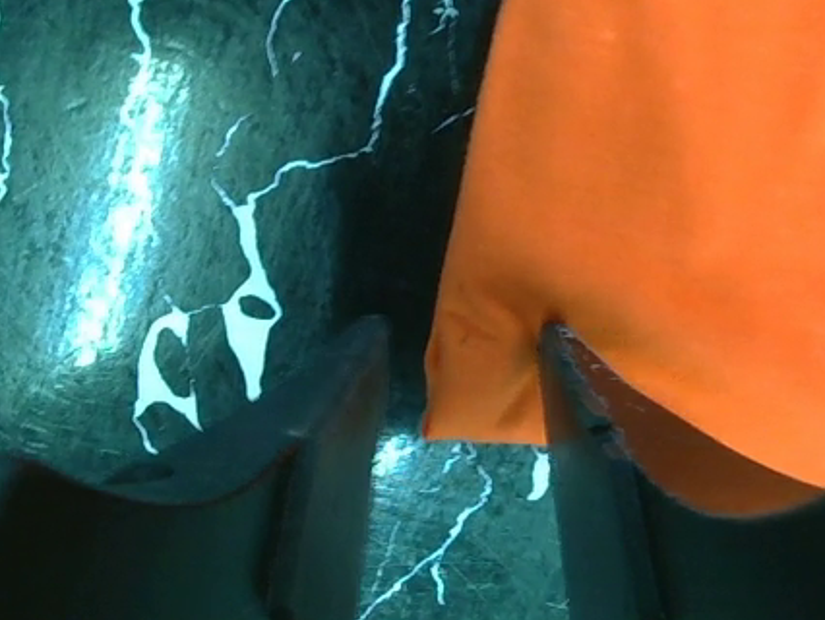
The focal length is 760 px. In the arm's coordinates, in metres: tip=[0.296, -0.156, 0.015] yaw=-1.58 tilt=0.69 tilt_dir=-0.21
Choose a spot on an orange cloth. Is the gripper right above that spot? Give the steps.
Orange cloth: pixel (781, 146)
Where the gripper would land: (461, 347)
Offset right in the image ≈ 0.059 m
Offset up in the image ≈ 0.041 m
Image right, in the arm's axes = (cos(yaw), sin(yaw)) = (cos(-1.58), sin(-1.58)) = (-0.009, -1.000)
Image up, in the arm's axes = (-sin(yaw), cos(yaw)) = (1.000, -0.009)
Move = offset right × image right + offset up × image up = 0.059 × (-0.009, -1.000) + 0.041 × (1.000, -0.009) = (0.040, -0.059) m
Goal = tip + move = (0.296, -0.156) + (0.040, -0.059) = (0.336, -0.215) m
Length of the move = √(0.040² + (-0.059)²) = 0.071 m
Lined up (within 0.02 m)? 0.071 ≥ 0.02, so no
